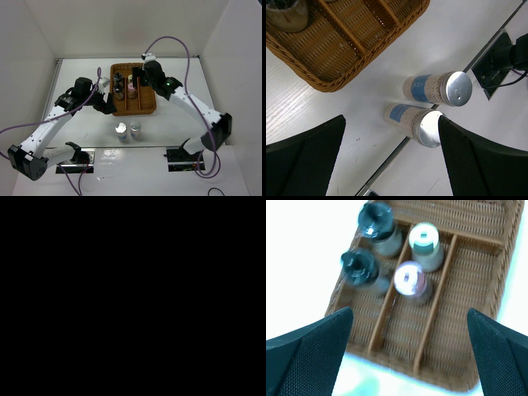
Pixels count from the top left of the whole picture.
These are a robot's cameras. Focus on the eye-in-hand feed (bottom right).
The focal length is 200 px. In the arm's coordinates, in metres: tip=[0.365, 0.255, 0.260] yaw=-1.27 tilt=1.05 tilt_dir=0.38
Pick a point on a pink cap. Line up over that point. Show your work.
Pink cap: pixel (410, 278)
Spot straight below the gripper: (428, 316)
Gap right in the image ≈ -0.022 m
Gap up in the image ≈ 0.056 m
Image right, in the arm's axes = (cos(yaw), sin(yaw)) = (cos(-1.27), sin(-1.27)) = (0.296, -0.955)
Image up, in the arm's axes = (-sin(yaw), cos(yaw)) = (0.955, 0.296)
Move = gap right × image right + gap up × image up = -0.022 × (0.296, -0.955) + 0.056 × (0.955, 0.296) = (0.047, 0.038) m
Goal = tip + move = (0.365, 0.255) + (0.047, 0.038) = (0.412, 0.293) m
Distance to move = √(0.047² + 0.038²) = 0.060 m
Lined up to begin with (within 0.02 m)? 0.060 ≥ 0.02, so no
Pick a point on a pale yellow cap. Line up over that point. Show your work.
Pale yellow cap: pixel (424, 238)
Spot straight below the gripper: (428, 316)
Gap right in the image ≈ -0.002 m
Gap up in the image ≈ 0.121 m
Image right, in the arm's axes = (cos(yaw), sin(yaw)) = (cos(-1.27), sin(-1.27)) = (0.296, -0.955)
Image up, in the arm's axes = (-sin(yaw), cos(yaw)) = (0.955, 0.296)
Move = gap right × image right + gap up × image up = -0.002 × (0.296, -0.955) + 0.121 × (0.955, 0.296) = (0.115, 0.038) m
Goal = tip + move = (0.365, 0.255) + (0.115, 0.038) = (0.480, 0.293) m
Distance to move = √(0.115² + 0.038²) = 0.121 m
Lined up to begin with (within 0.02 m)? 0.121 ≥ 0.02, so no
